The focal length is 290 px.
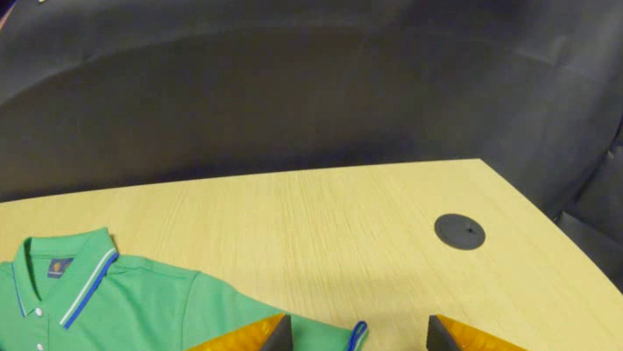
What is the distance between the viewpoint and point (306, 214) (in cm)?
26.3

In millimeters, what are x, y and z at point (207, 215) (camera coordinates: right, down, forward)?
(-103, 42, 260)

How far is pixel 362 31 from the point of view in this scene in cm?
25.5

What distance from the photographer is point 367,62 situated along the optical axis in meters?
0.28

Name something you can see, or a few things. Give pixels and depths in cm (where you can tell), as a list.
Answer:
- wooden table (341, 224): 25.1 cm
- green polo shirt (130, 311)

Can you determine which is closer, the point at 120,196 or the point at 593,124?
the point at 120,196

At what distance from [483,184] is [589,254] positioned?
460mm

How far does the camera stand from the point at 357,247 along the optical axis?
22.7 centimetres

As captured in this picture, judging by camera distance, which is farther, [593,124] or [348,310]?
[593,124]

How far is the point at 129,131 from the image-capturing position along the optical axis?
0.897ft

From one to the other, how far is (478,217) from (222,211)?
0.26 m

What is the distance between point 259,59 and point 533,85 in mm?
378

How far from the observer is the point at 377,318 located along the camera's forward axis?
0.17 m

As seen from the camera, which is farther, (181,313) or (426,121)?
(426,121)

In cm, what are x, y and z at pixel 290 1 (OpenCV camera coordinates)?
(-2.9, -19.1, 22.4)

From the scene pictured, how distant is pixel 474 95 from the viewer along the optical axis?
1.040 feet

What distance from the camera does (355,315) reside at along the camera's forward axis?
0.17m

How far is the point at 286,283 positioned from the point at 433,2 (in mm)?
346
